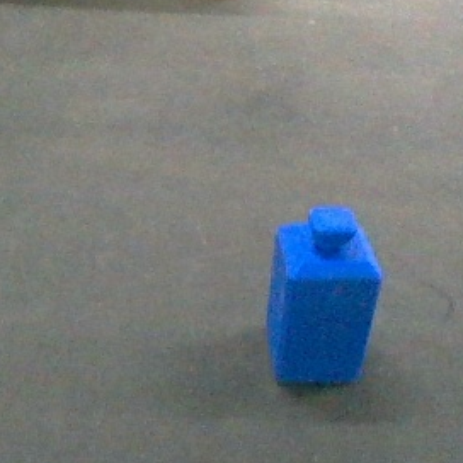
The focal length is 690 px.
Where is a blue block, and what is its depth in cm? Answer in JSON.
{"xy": [325, 273], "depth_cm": 32.7}
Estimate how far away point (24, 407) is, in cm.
34.3
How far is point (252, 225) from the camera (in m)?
0.501
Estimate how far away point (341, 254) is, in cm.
33.5
